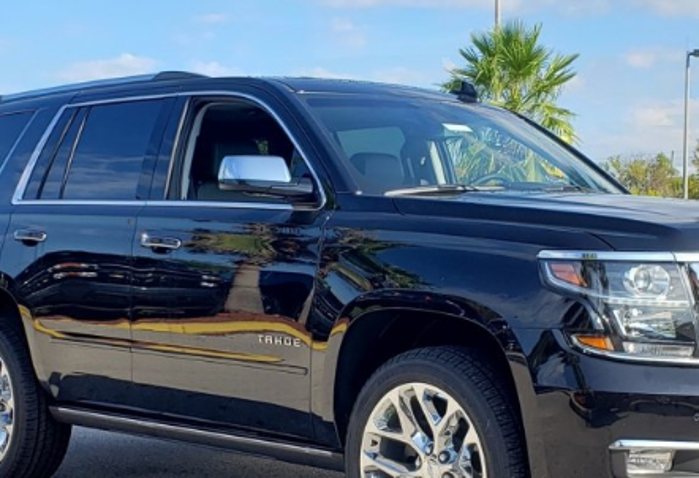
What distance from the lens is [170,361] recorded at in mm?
5823

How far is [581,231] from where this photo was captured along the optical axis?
177 inches

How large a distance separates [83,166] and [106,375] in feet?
3.52

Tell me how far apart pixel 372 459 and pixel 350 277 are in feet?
2.27

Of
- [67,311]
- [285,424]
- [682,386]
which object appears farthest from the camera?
[67,311]

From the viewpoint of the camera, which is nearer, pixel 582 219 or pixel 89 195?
pixel 582 219

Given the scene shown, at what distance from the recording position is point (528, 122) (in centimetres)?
678

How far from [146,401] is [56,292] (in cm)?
79

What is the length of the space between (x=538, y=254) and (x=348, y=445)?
1101 mm

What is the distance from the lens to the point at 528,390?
4426 millimetres

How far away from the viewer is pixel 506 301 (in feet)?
14.8

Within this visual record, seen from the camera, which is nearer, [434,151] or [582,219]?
[582,219]

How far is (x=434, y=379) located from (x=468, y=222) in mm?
581

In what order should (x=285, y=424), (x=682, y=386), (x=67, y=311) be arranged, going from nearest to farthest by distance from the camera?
(x=682, y=386), (x=285, y=424), (x=67, y=311)

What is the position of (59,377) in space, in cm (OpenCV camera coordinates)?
(-140, 67, 646)

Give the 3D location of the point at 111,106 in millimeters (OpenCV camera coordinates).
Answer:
(-1154, -639, 6566)

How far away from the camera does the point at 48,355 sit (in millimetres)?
6491

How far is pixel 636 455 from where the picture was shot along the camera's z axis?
4.29m

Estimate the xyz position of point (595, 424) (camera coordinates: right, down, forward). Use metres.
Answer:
(0.80, 0.61, 4.28)

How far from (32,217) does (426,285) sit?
2641mm

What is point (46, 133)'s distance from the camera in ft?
22.6

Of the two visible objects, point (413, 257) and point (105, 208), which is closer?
point (413, 257)

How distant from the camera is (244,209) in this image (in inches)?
221
